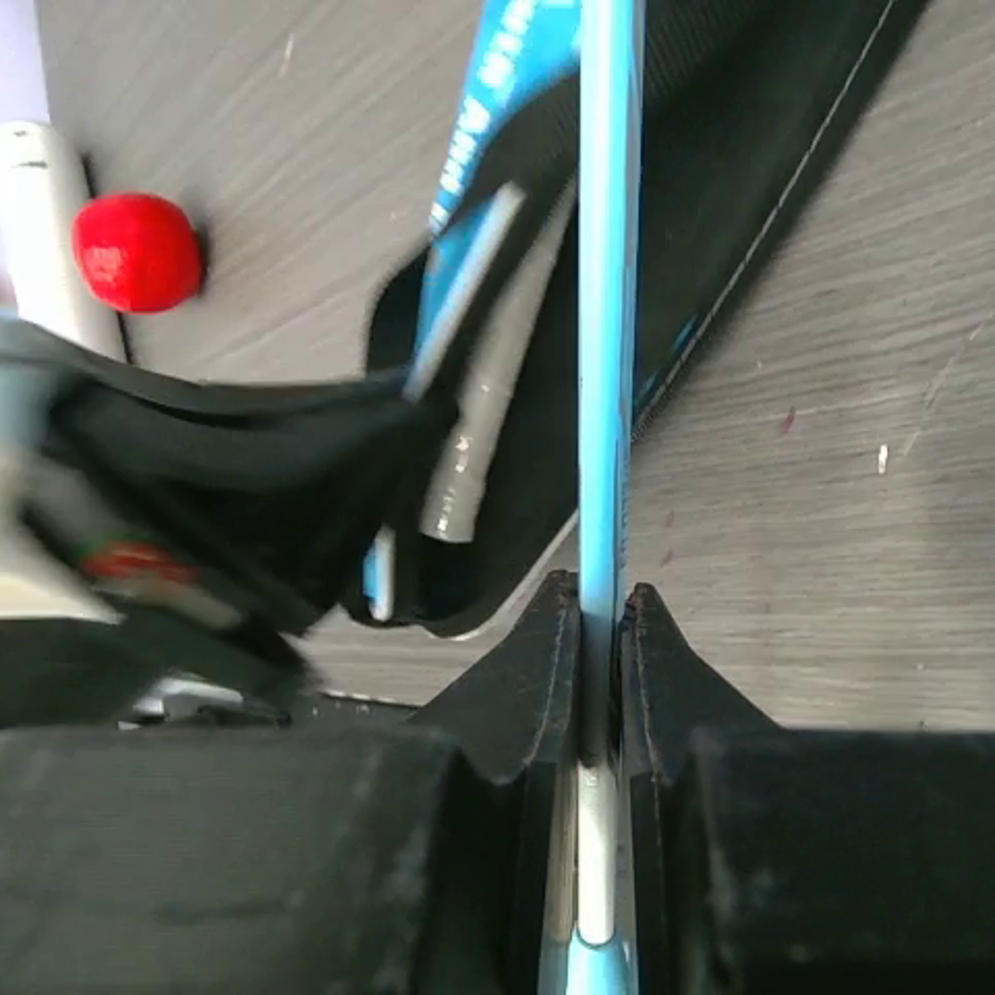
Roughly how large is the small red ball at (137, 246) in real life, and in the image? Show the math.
True span ≈ 7.4 cm
Endpoints: (137, 193), (137, 311)
Apparent span = 311 − 193 = 118 px
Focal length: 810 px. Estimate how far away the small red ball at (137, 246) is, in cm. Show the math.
Distance = focal length × true span ÷ apparent span = 810 × 7.4 ÷ 118 = 50.8 cm
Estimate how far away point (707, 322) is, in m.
0.28
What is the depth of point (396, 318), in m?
0.27
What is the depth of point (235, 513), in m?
0.19
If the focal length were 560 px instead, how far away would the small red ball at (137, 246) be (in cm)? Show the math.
Distance = focal length × true span ÷ apparent span = 560 × 7.4 ÷ 118 = 35.1 cm
